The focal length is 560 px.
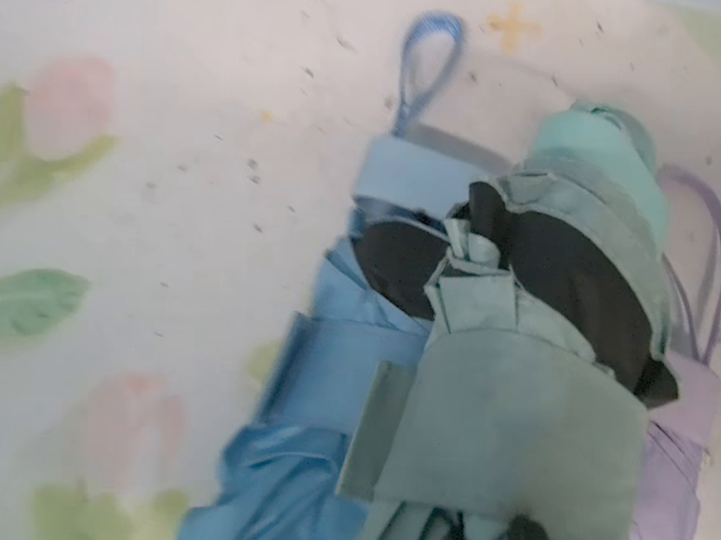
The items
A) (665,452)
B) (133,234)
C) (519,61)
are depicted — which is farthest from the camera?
(133,234)

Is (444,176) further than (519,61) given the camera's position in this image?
No

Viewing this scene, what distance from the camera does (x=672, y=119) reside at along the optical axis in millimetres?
206

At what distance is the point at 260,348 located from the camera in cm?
22.8

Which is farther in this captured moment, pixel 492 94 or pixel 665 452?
pixel 492 94

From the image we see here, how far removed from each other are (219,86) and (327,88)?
0.149 ft

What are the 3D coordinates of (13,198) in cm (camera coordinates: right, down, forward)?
(-13.3, -2.9, 26.0)

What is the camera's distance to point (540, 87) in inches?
8.70

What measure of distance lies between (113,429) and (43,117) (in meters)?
0.125

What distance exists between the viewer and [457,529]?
0.285ft

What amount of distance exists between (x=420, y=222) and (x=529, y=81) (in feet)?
0.280

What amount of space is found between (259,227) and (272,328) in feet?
0.125

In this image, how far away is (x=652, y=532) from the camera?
161 millimetres

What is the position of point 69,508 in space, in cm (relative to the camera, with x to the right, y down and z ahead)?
(-9.7, 7.6, 23.2)

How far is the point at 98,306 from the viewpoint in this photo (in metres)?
0.244

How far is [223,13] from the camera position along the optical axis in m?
0.258

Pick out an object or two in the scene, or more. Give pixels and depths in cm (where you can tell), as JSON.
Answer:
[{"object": "green umbrella", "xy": [525, 416]}, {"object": "blue umbrella", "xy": [276, 503], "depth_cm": 16.0}]

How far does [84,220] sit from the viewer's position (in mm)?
252
